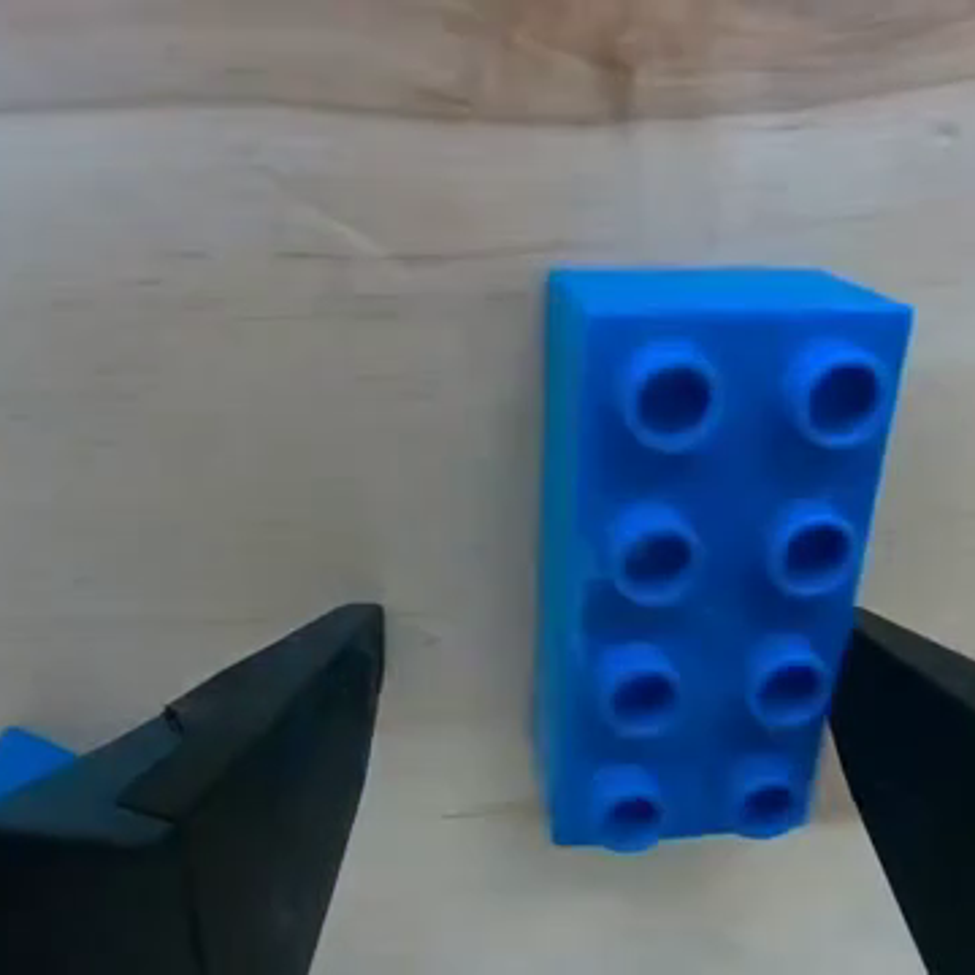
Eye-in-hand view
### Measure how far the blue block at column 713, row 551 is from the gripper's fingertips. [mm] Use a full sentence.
The gap between the jaw tips and the blue block at column 713, row 551 is about 28 millimeters.

